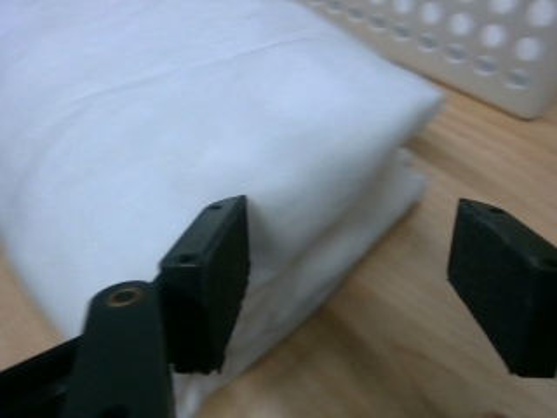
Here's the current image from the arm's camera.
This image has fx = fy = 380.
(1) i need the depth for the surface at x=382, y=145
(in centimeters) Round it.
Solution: It's about 10 cm away.
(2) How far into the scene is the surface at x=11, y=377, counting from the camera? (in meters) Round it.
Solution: 0.06 m, roughly.
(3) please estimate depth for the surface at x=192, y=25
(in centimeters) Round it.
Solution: 17 cm, roughly.
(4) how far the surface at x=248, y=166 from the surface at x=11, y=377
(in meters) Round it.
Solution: Close to 0.07 m.
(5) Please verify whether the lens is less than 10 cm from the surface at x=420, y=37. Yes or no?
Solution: no
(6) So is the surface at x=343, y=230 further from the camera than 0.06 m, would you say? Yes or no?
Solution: yes
